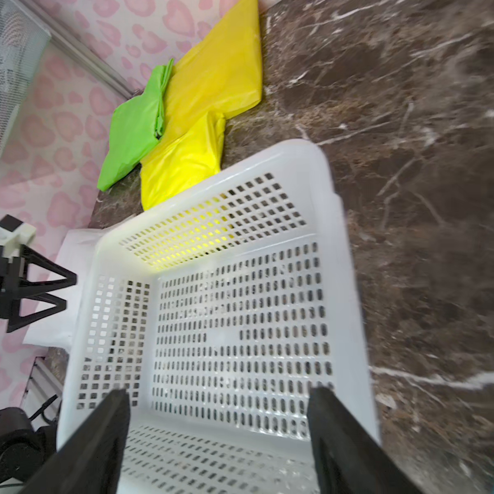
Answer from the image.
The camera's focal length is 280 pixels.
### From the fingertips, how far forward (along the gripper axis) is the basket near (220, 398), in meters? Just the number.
0.153

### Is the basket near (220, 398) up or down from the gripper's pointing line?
down

